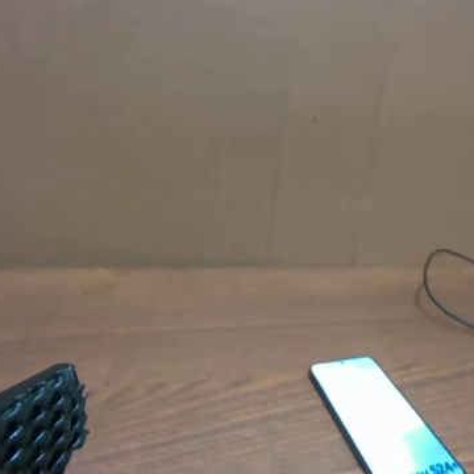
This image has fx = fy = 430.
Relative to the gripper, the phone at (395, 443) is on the right.
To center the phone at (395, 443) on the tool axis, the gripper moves 0.089 m to the right and 0.238 m down.
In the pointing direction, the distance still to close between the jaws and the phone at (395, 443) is 0.174 m.
